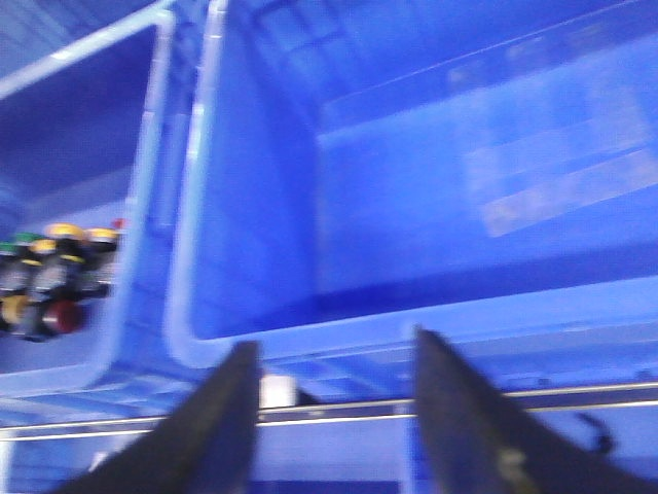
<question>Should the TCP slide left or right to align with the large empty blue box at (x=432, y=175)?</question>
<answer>right</answer>
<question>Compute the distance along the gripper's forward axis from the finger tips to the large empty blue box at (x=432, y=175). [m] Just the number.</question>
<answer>0.326</answer>
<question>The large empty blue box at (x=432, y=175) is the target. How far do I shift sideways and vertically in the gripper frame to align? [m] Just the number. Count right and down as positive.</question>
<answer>(0.090, 0.033)</answer>
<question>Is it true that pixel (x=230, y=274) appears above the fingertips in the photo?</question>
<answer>yes</answer>
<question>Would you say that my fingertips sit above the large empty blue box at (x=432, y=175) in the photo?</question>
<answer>no</answer>
